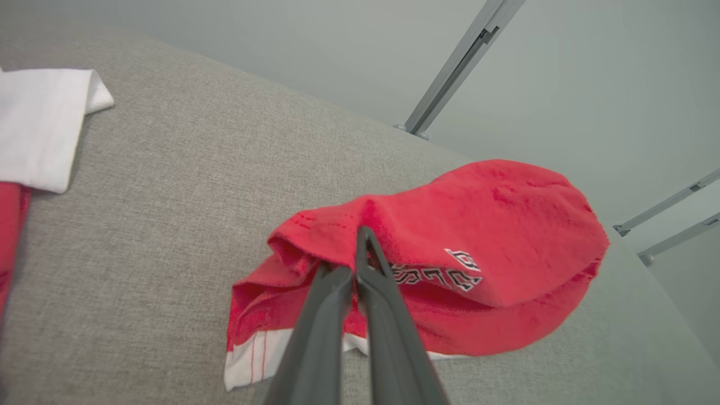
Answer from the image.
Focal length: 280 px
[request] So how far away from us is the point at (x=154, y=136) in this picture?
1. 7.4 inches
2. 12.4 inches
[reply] 1. 7.4 inches
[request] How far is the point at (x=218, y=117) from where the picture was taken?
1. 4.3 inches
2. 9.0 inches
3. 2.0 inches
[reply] 2. 9.0 inches
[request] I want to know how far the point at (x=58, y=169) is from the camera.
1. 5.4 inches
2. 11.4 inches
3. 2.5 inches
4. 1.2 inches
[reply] 1. 5.4 inches
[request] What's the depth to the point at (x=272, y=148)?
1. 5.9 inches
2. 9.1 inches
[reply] 2. 9.1 inches
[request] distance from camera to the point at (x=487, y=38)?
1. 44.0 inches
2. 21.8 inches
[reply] 2. 21.8 inches
